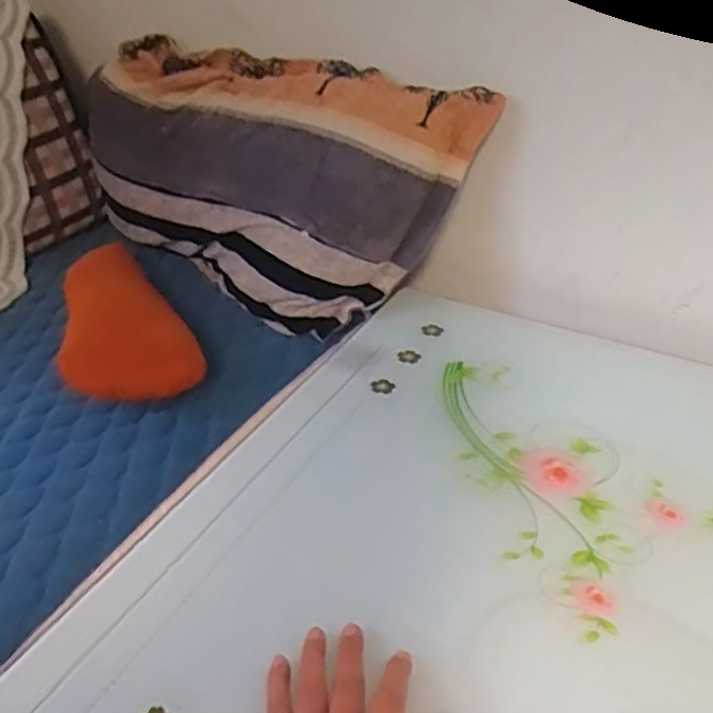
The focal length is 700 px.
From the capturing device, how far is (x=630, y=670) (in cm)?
50.0

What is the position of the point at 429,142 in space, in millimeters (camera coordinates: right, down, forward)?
(83, -241, 789)

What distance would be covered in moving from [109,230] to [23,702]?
0.789 meters

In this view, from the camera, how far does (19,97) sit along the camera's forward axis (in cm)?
97.3

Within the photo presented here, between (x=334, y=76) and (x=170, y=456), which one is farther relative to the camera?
(x=334, y=76)

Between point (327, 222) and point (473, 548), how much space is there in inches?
16.24

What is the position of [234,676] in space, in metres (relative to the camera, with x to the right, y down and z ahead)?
(-0.087, 0.229, 0.502)

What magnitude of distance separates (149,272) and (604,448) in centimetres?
66.2

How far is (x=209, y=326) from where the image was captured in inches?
35.33

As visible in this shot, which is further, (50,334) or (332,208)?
(50,334)

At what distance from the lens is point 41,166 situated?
39.57 inches

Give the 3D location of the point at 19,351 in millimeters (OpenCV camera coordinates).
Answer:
(-419, -6, 871)

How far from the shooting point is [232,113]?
865 mm

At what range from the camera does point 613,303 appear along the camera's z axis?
0.847 metres

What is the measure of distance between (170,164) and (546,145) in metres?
0.484

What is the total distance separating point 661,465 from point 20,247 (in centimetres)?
88.5

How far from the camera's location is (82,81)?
1.084 m

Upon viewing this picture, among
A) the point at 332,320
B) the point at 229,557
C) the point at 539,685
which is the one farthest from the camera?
the point at 332,320

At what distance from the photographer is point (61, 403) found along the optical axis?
78.8 cm

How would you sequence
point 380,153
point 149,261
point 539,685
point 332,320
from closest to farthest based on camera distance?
1. point 539,685
2. point 380,153
3. point 332,320
4. point 149,261

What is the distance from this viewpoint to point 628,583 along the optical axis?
1.826 ft

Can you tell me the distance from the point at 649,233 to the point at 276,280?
1.446ft

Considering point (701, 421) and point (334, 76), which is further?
point (334, 76)
